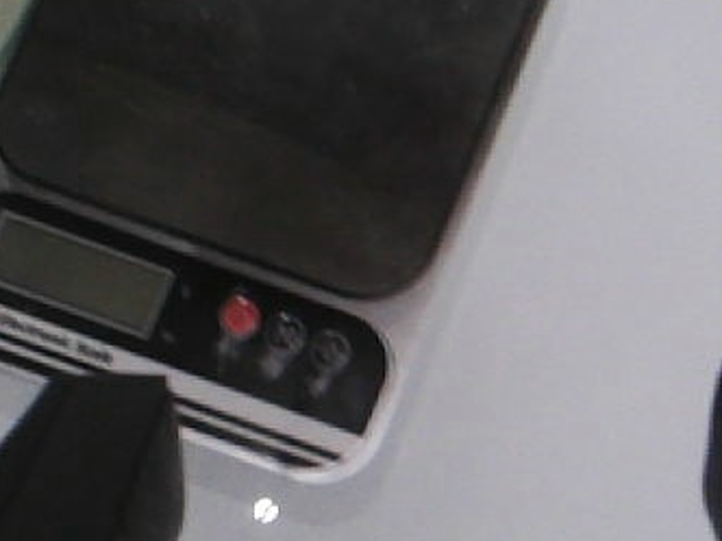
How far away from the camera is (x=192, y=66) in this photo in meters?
0.312

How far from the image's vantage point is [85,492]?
0.098 meters

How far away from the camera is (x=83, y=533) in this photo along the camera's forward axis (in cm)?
9.5

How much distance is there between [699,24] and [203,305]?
188mm

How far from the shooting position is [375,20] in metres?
0.312

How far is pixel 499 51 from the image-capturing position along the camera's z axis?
1.025 feet

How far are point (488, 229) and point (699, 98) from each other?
0.276 feet

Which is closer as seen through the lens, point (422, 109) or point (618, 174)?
point (422, 109)

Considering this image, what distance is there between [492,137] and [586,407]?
0.093 m

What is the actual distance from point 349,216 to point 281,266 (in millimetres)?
24

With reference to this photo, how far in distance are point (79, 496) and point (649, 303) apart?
27.8 cm

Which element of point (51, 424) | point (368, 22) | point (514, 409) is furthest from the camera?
point (514, 409)

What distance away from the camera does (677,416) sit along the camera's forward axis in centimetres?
35.0

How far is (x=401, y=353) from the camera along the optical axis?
12.79 inches

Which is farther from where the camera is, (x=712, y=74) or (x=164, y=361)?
(x=712, y=74)

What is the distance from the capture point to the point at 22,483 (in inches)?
3.76

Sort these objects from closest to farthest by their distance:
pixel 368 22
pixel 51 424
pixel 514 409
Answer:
pixel 51 424 → pixel 368 22 → pixel 514 409

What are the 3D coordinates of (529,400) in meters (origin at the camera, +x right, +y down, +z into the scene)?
(0.054, 0.042, 0.349)

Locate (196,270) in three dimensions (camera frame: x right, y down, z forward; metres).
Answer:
(-0.049, 0.000, 0.325)

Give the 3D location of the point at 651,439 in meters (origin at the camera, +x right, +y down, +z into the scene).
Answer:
(0.094, 0.054, 0.349)

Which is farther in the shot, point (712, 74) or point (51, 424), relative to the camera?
point (712, 74)

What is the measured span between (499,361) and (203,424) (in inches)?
3.74

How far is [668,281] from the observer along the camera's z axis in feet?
1.148
